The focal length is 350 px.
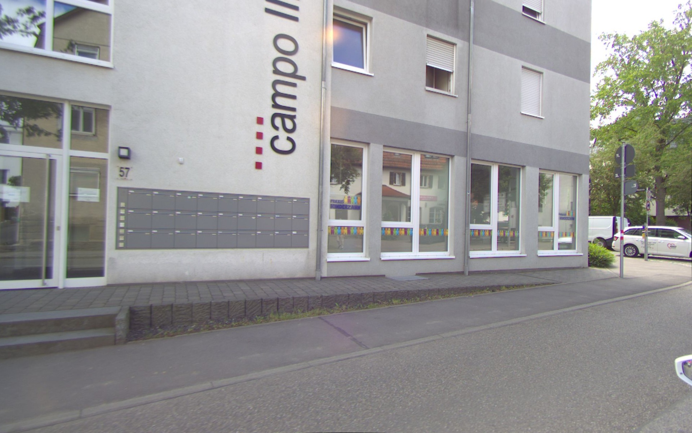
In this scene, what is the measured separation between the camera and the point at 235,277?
6.98 m

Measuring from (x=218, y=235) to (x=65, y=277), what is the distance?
2.46 metres

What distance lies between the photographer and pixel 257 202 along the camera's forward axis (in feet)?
23.5

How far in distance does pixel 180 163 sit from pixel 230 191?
0.98m

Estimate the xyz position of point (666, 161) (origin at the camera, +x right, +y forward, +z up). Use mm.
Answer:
(23982, 26790, 4154)

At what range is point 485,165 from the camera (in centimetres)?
1145

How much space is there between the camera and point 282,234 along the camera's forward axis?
7.42 meters

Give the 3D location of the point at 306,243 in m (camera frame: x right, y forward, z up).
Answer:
(-0.91, 7.64, -0.50)

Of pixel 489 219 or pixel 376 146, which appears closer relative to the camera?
pixel 376 146

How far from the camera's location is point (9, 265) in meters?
7.28

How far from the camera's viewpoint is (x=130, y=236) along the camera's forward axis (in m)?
6.14

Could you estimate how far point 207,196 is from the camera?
6.70m

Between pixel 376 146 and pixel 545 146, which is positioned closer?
pixel 376 146

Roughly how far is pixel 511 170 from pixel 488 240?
2.67 m

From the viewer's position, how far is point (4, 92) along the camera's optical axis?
18.1 feet

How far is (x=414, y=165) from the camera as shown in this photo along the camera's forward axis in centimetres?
911

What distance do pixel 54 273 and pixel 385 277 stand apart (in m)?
6.13

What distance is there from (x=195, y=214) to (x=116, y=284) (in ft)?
5.53

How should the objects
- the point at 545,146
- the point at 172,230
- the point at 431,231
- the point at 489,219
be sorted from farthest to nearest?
the point at 545,146
the point at 489,219
the point at 431,231
the point at 172,230

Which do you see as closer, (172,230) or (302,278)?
(172,230)

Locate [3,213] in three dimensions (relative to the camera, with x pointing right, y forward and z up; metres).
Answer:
(-6.96, 7.15, 0.10)

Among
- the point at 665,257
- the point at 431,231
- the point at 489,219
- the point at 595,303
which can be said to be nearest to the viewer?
the point at 595,303

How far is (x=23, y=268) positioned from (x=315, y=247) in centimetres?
632
